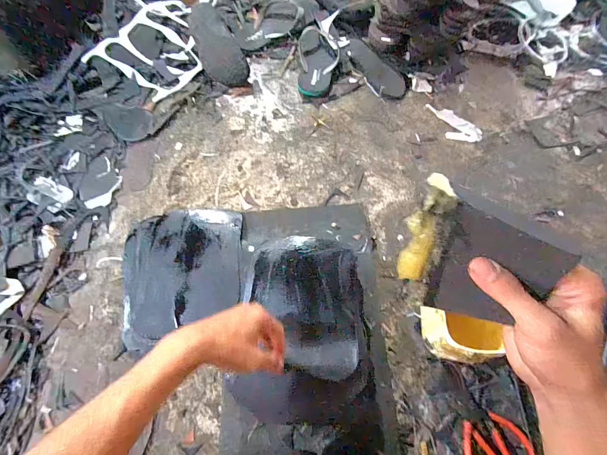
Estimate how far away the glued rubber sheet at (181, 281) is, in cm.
61.2
